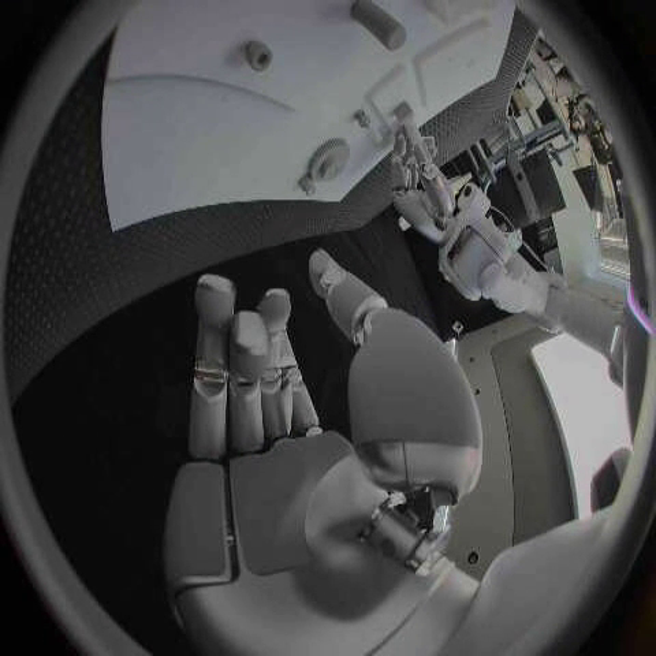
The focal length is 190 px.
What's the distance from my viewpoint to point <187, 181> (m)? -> About 0.112 metres.
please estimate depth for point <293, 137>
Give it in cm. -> About 14.5 centimetres.
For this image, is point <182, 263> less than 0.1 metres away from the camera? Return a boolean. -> False
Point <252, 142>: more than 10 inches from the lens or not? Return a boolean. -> False
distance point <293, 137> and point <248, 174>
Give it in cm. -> About 5.6 centimetres.
